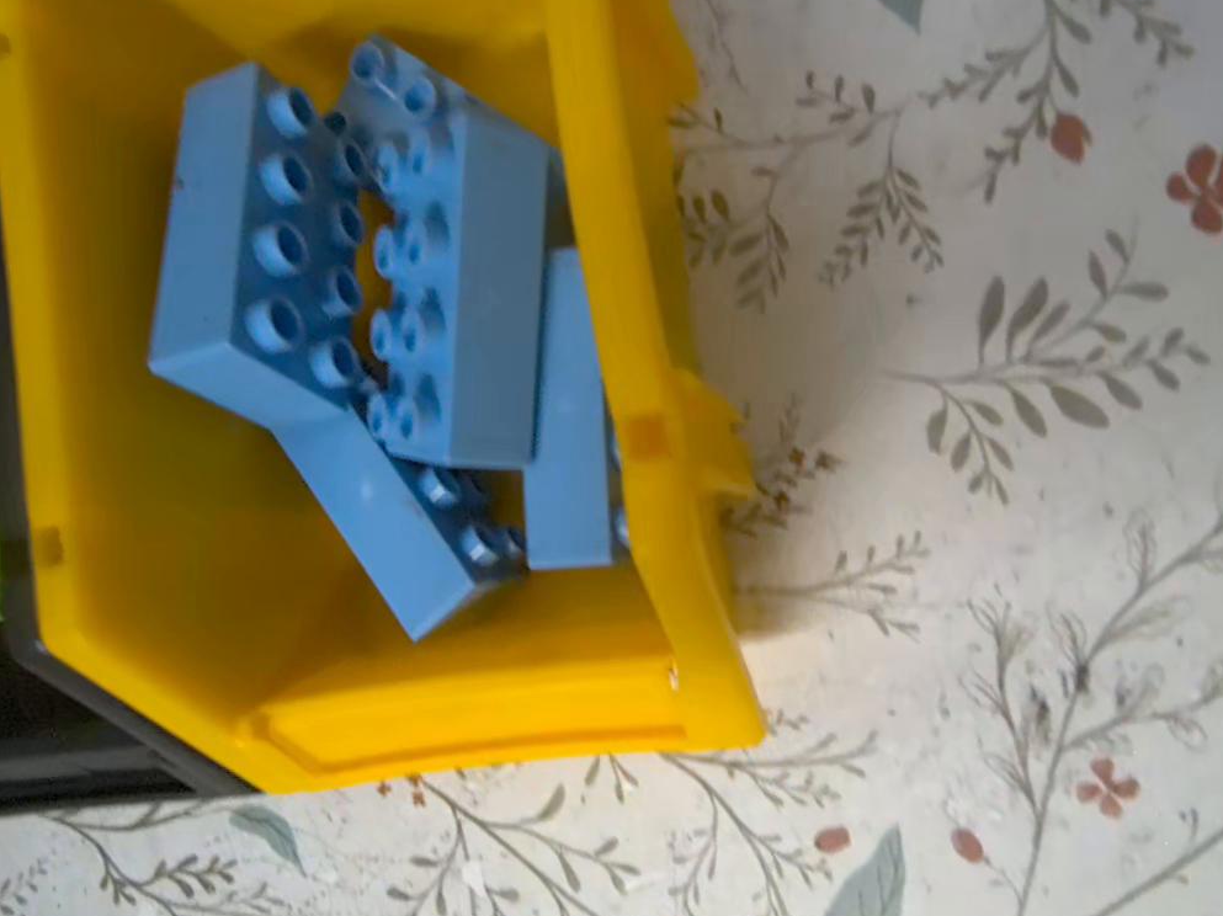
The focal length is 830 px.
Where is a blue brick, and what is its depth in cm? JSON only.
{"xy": [460, 164], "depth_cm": 16.2}
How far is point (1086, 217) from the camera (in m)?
0.188
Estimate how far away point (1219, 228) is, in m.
0.182
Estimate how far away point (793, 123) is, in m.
0.202
